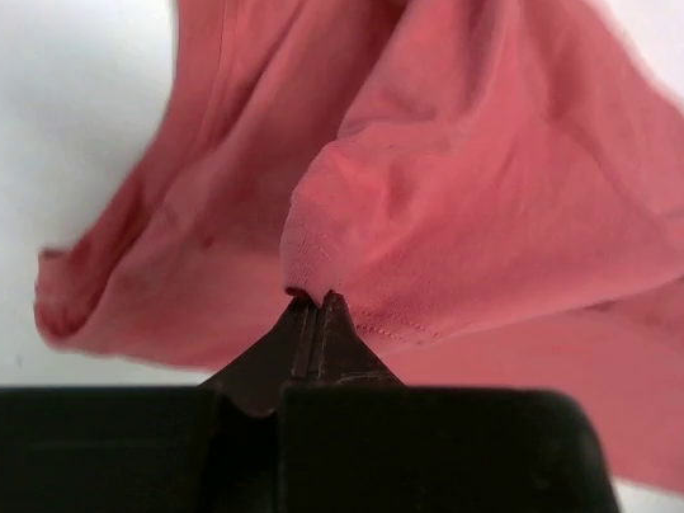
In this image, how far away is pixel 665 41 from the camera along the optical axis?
0.859 feet

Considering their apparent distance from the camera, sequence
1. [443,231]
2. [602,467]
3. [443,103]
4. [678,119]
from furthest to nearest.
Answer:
1. [678,119]
2. [443,231]
3. [443,103]
4. [602,467]

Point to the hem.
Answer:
(382, 323)

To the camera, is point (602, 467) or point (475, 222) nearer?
point (602, 467)

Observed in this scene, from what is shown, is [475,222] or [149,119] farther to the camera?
[475,222]

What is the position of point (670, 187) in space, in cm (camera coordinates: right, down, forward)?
(18.7, -3.9, 28.1)

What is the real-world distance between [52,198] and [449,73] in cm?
19.6

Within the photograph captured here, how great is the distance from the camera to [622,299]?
31.6 cm

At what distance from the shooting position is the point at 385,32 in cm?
22.8

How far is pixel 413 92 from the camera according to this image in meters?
0.220

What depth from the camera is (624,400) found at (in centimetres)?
35.7

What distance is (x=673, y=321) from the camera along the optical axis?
1.089 ft

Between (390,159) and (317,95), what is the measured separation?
4.9cm

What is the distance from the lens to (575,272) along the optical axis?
0.274 m

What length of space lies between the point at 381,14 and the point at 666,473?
1.345 feet

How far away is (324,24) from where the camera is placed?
0.735 feet

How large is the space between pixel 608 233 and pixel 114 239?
0.861ft

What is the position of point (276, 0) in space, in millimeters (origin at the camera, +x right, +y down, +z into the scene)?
(-29, -113, 216)
